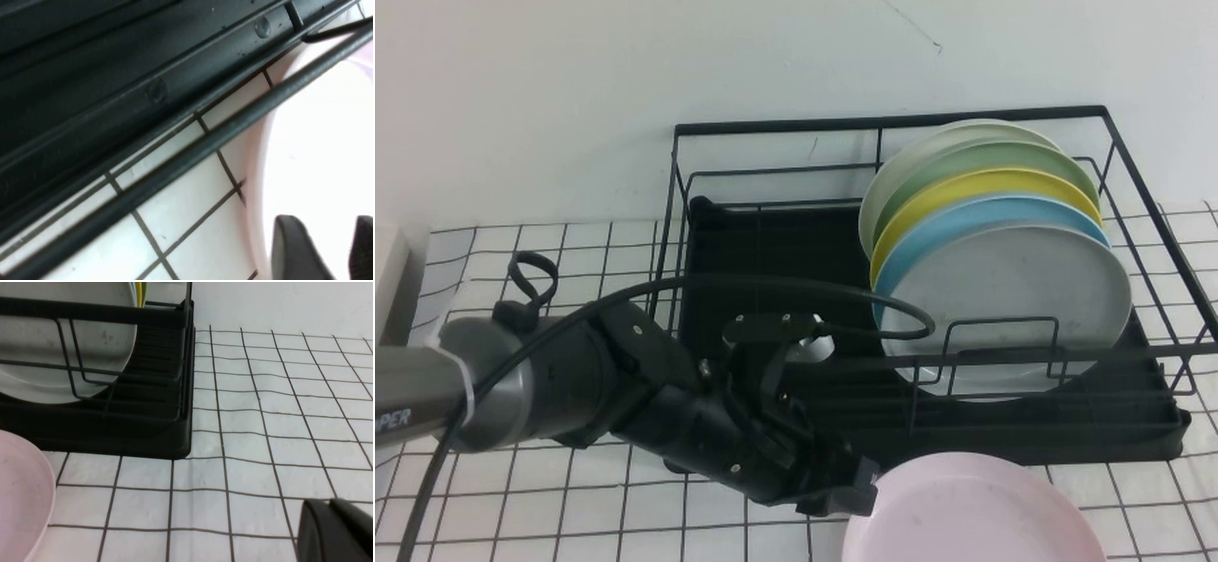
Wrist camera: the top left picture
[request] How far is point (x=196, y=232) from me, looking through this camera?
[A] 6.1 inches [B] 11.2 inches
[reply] [A]
